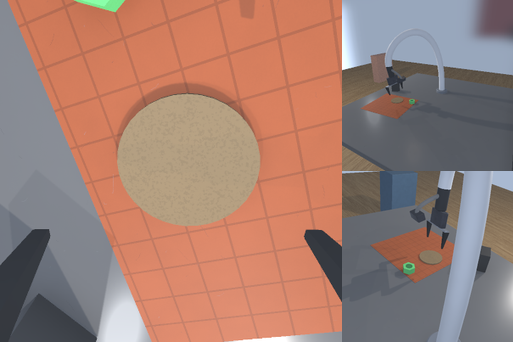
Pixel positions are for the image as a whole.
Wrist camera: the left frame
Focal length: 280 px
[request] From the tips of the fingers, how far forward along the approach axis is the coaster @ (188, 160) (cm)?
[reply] 6.4 cm more.
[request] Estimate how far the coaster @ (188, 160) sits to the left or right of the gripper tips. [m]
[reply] Should be 0.012 m to the right.
